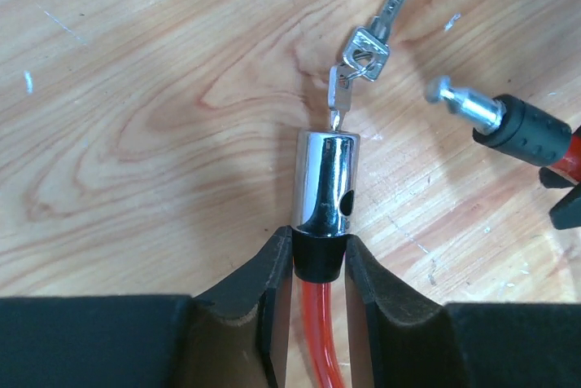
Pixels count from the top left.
the silver key near (340, 82) lateral offset from jaws	right 0.3 inches
the silver key near (340, 82) forward offset from the fingertips along the gripper's pointing direction	1.8 inches
